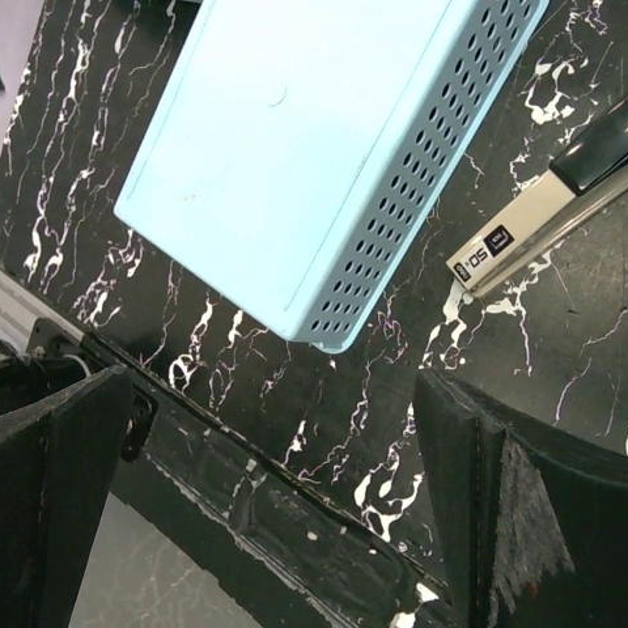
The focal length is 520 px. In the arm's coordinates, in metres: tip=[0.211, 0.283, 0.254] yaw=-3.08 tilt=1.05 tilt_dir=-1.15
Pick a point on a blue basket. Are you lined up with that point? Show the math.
Blue basket: pixel (314, 124)
Spot straight below the gripper: (461, 362)
Error right in the picture ≈ -0.065 m
Error up in the picture ≈ 0.147 m
Picture right, in the arm's axes = (cos(yaw), sin(yaw)) = (cos(-3.08), sin(-3.08)) = (-0.998, -0.062)
Picture up, in the arm's axes = (-sin(yaw), cos(yaw)) = (0.062, -0.998)
Move = error right · picture right + error up · picture up = -0.065 · (-0.998, -0.062) + 0.147 · (0.062, -0.998) = (0.074, -0.143) m
Goal = tip + move = (0.211, 0.283) + (0.074, -0.143) = (0.285, 0.140) m
Distance to move = √(0.074² + (-0.143)²) = 0.161 m
Lined up (within 0.02 m)? 0.161 ≥ 0.02, so no
